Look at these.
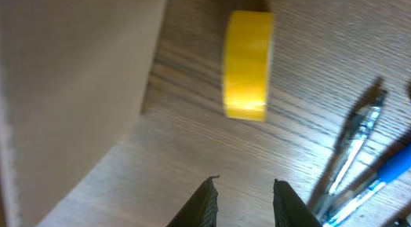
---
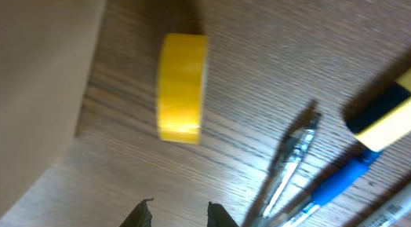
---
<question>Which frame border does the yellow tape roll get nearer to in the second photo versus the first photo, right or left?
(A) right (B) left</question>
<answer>(B) left</answer>
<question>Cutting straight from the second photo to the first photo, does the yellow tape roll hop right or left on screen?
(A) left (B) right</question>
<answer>(B) right</answer>
